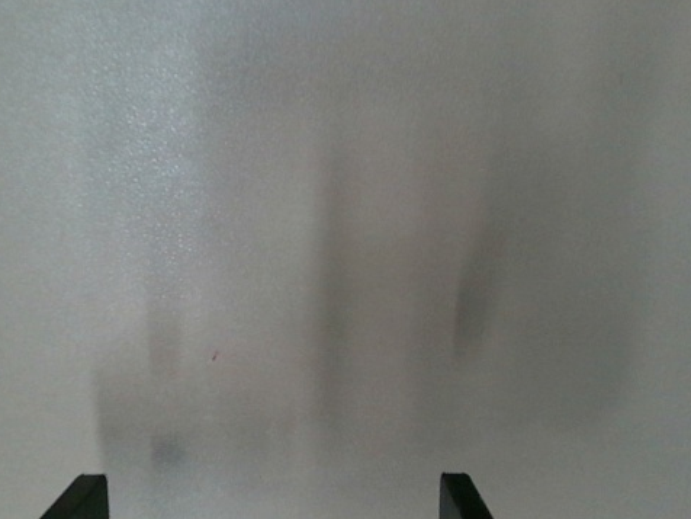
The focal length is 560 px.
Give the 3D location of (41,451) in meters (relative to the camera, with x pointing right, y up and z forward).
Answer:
(-0.091, -0.058, 0.161)

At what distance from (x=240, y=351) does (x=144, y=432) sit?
3.9cm

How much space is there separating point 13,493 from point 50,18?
13.8cm

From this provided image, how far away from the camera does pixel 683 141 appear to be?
0.163 metres

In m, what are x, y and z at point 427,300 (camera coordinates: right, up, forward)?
(0.023, -0.012, 0.164)

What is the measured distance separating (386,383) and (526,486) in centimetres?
5.6

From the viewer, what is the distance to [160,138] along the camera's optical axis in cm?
15.0

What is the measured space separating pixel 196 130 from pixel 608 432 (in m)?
0.152

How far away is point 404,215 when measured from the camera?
159mm

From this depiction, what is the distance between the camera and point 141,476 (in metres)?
0.165

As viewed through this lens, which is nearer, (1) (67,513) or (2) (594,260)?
(1) (67,513)

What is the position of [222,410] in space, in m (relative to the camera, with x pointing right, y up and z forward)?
(-0.037, -0.045, 0.164)

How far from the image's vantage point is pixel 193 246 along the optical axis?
0.156 metres

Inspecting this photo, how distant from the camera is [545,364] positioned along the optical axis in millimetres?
170

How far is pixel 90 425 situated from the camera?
6.35 inches

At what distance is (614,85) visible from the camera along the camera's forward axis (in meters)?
0.158

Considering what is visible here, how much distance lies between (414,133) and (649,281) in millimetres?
82

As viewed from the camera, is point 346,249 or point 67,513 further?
point 346,249

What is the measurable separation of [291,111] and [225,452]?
0.101 metres

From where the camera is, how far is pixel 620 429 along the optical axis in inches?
6.93
